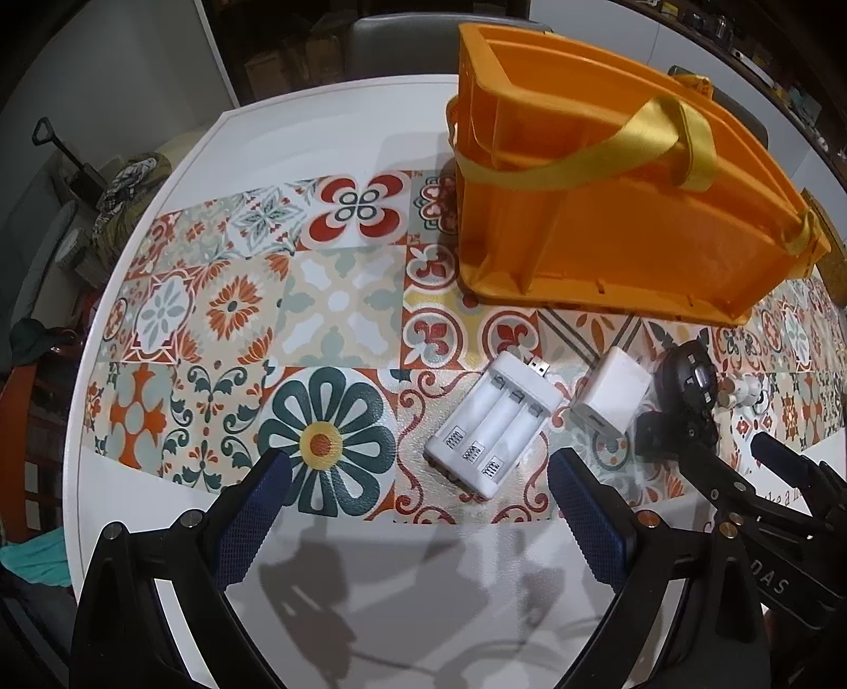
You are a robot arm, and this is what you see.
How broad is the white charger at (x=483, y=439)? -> 47 mm
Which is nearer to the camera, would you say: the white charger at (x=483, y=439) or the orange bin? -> the orange bin
